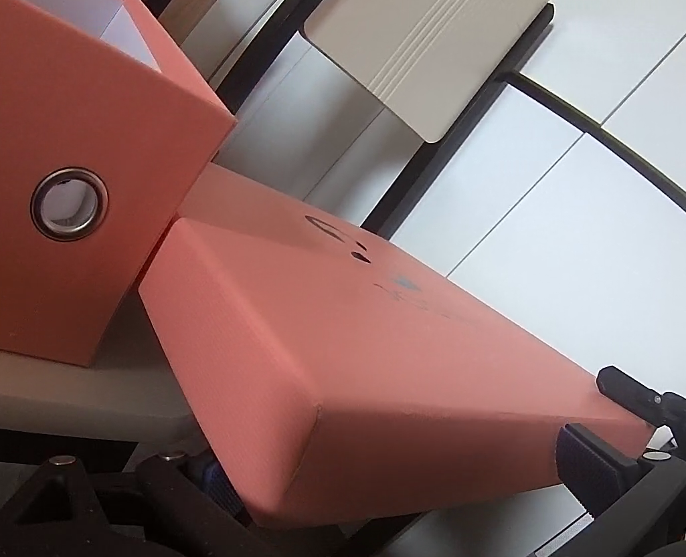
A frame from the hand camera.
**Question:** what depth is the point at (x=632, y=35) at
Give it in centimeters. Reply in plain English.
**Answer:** About 57.1 cm from the camera.

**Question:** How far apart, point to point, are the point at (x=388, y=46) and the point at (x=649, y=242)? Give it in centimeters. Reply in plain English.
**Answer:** Best guess: 38.2 cm.

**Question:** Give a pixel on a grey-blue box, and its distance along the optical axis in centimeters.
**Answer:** I can't find the grey-blue box in this picture.

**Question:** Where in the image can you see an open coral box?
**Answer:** (x=19, y=142)

